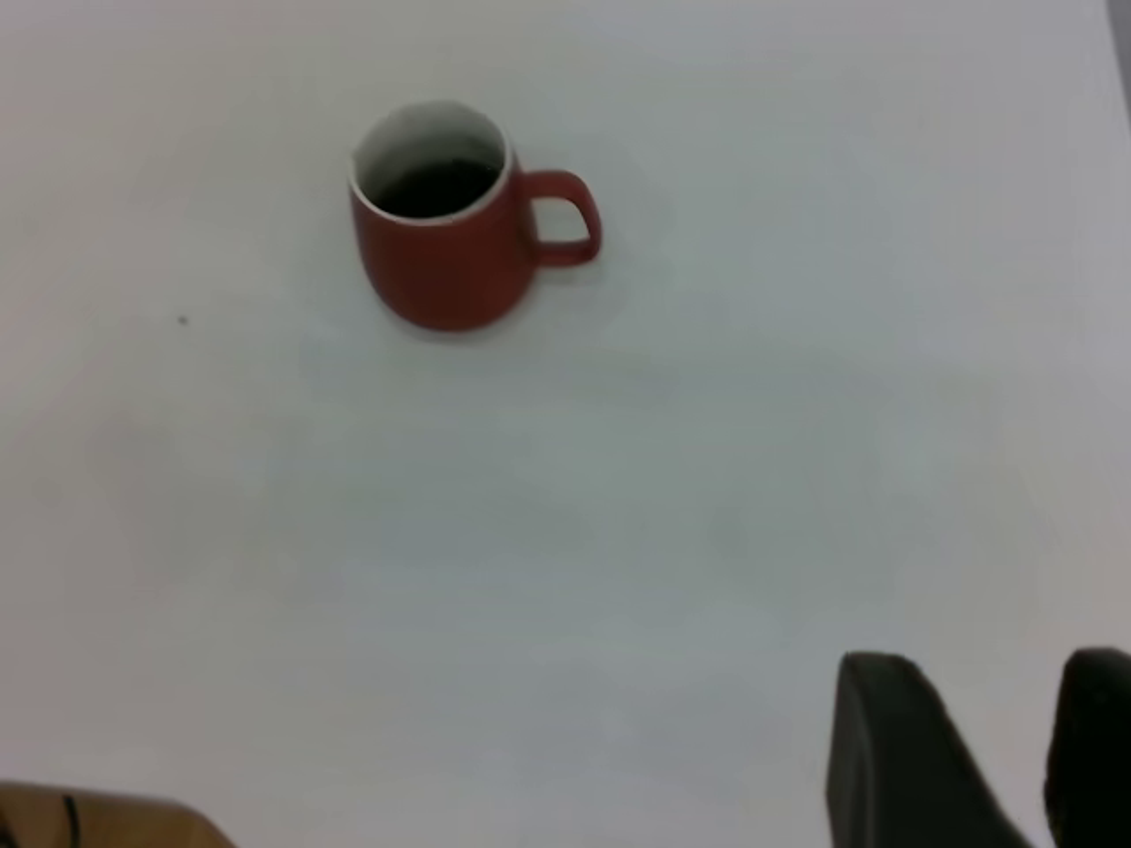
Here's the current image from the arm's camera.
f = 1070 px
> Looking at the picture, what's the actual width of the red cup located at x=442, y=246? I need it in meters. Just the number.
0.093
